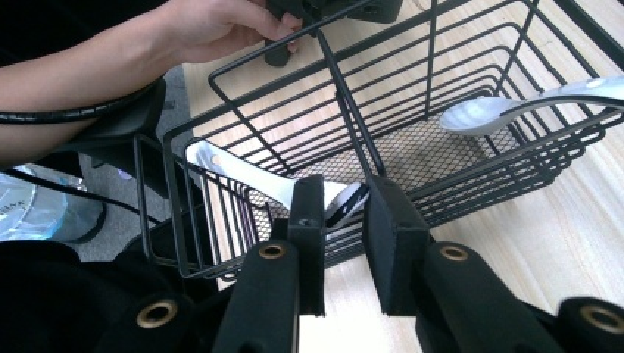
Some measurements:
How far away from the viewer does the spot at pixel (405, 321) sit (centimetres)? That's 22.4 centimetres.
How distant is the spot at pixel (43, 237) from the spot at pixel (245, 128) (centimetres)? Around 102.5 centimetres.
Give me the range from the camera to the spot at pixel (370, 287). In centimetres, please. It's about 23.8 centimetres away.
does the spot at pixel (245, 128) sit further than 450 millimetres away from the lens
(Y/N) N.
